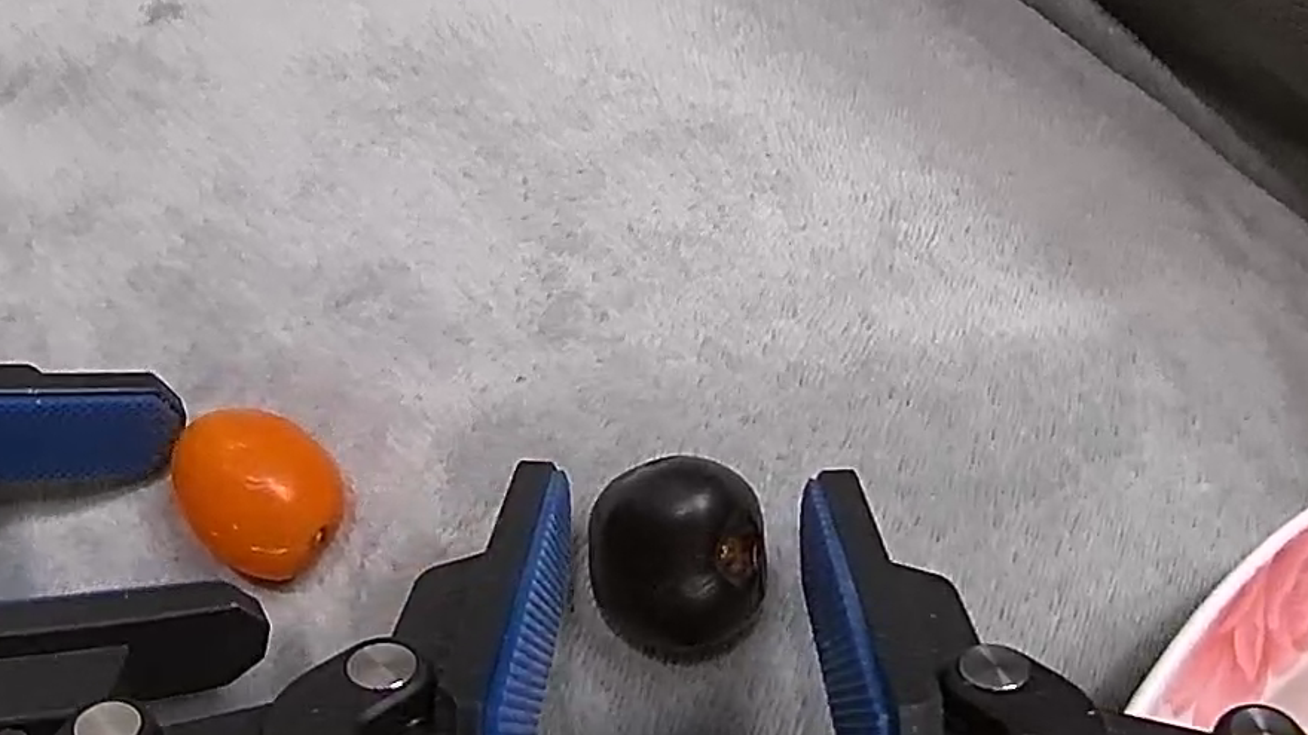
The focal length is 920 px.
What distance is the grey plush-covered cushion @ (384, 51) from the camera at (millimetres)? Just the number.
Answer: 186
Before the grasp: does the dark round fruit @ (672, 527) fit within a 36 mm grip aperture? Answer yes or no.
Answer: yes
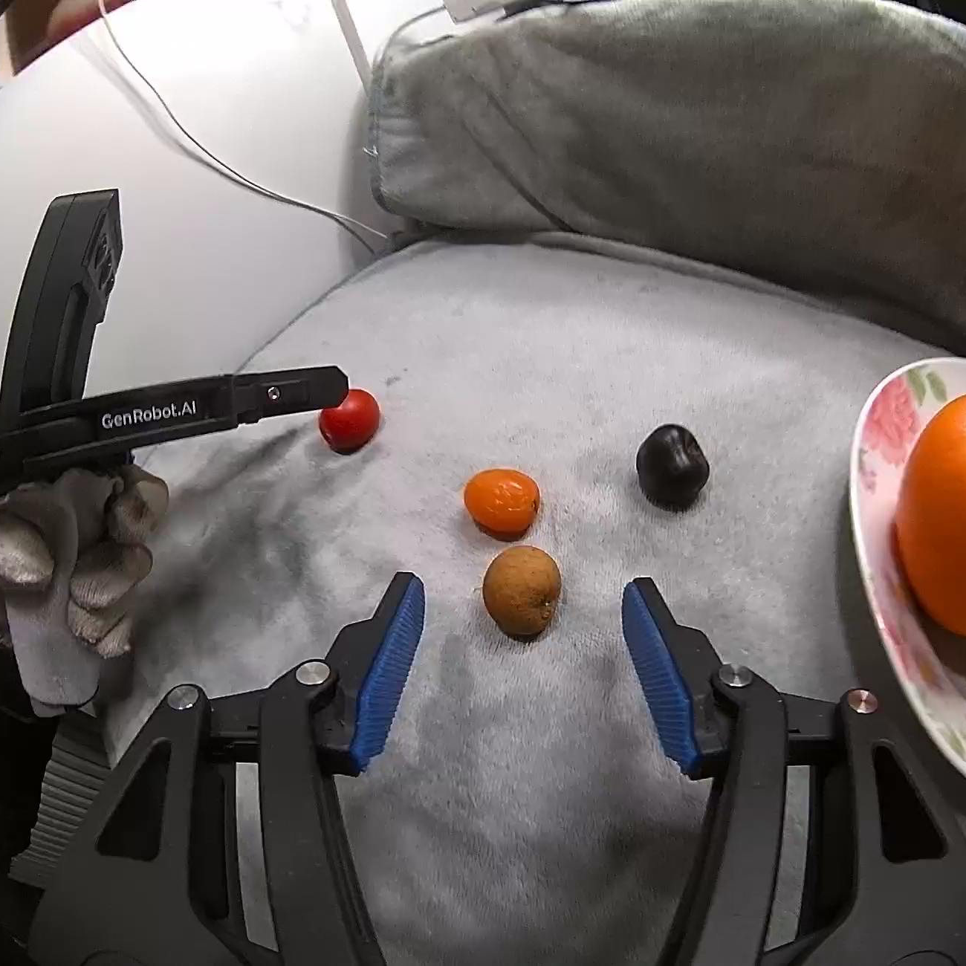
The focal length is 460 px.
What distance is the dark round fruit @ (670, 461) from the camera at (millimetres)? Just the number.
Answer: 151
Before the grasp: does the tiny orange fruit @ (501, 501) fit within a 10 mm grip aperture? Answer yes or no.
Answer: no
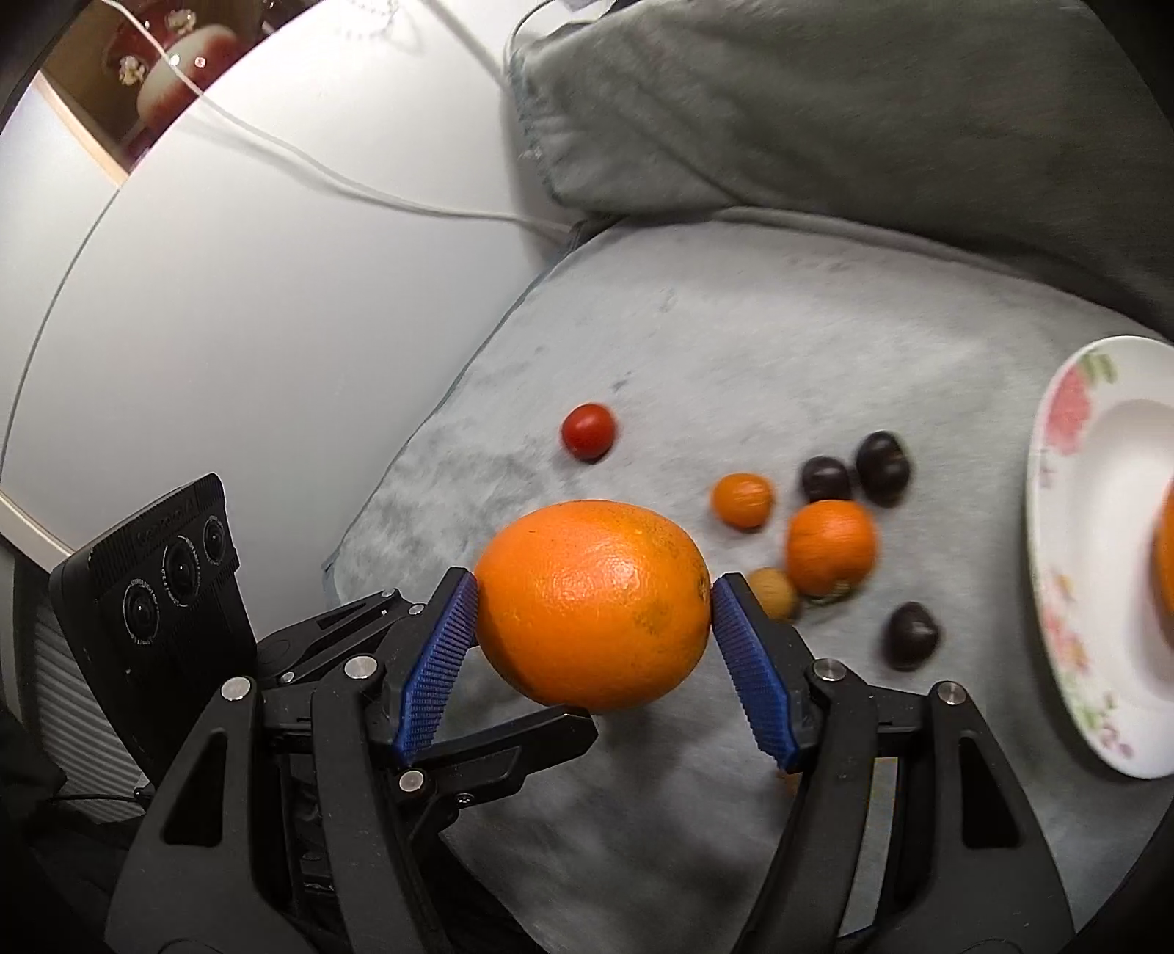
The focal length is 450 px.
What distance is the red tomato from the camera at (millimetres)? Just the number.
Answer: 253
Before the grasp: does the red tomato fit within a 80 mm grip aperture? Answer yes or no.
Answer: yes
